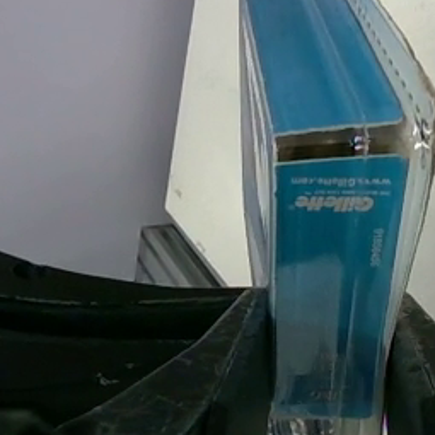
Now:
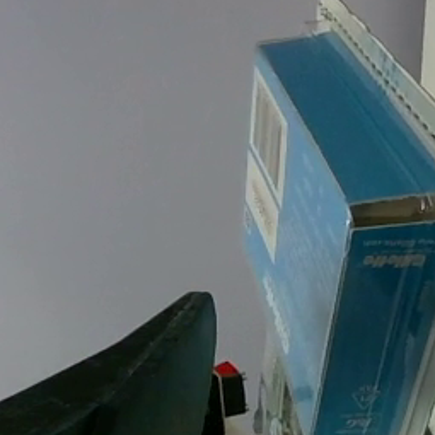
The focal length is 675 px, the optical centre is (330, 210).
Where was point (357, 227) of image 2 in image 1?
moved
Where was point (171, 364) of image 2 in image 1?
on the gripper
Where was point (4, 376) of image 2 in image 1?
out of view
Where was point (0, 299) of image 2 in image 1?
out of view
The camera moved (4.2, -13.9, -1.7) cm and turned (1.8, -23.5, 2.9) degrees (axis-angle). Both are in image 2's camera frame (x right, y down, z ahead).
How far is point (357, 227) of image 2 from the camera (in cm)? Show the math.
In image 1: it moved, so can't triangulate
Estimated depth ≈ 10.2 cm
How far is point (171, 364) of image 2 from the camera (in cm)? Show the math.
In image 1: it moves with the camera, so can't triangulate
Estimated depth ≈ 11.1 cm
